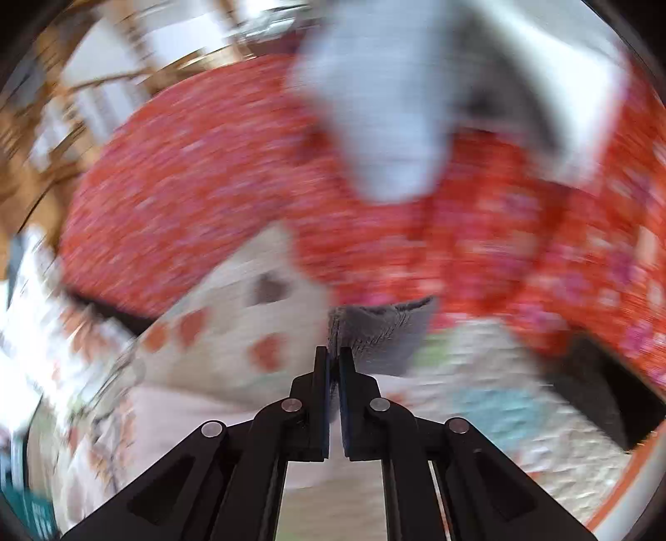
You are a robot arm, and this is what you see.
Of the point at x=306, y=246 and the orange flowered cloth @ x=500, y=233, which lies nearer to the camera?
orange flowered cloth @ x=500, y=233
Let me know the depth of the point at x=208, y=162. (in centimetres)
40.7
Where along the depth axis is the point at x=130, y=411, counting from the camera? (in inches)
13.1
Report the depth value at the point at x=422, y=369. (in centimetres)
26.3
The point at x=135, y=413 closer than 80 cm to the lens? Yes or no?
yes
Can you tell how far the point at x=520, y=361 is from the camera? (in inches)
8.0
